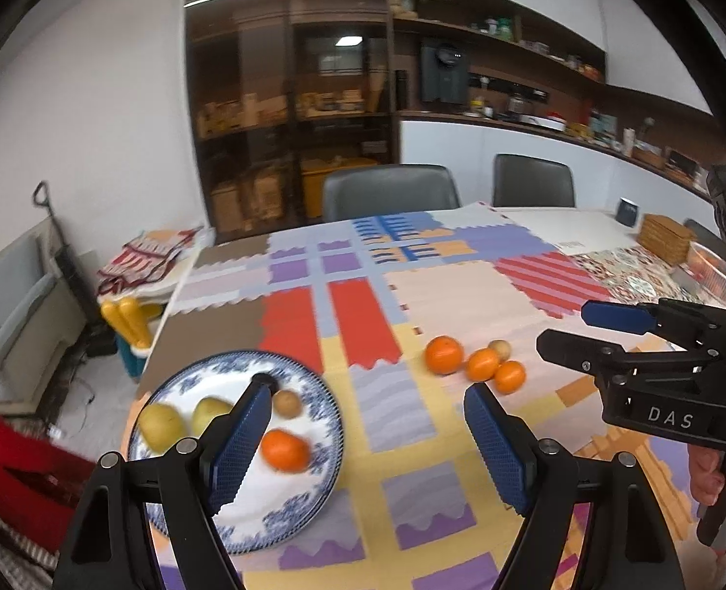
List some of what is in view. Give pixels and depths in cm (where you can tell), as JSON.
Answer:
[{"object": "patchwork cloth", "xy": [469, 293], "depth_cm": 41.3}, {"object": "small brown fruit", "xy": [499, 349], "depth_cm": 28.7}, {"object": "dark cup", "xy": [628, 211]}, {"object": "blue-and-white plate", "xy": [318, 400], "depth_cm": 26.0}]

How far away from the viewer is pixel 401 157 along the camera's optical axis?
1114mm

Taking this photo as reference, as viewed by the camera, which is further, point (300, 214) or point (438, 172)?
point (300, 214)

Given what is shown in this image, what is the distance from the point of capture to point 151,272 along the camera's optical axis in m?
1.041

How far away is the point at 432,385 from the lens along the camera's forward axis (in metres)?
0.283

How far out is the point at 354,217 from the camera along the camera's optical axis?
28.11 inches

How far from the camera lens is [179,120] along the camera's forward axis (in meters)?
1.109

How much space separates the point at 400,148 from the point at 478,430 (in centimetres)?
119.4

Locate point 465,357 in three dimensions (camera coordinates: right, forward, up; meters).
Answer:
(0.113, 0.310, -0.068)

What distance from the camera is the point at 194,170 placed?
3.342 ft

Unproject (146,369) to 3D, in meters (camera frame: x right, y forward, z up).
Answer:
(-0.278, 0.303, -0.092)

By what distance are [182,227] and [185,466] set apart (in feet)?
5.592

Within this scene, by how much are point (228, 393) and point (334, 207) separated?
53.3 cm

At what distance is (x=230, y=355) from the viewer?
0.309 metres

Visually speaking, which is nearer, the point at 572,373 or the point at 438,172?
the point at 572,373

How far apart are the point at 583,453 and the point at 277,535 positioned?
270 mm

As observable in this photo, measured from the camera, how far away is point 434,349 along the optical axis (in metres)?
0.285
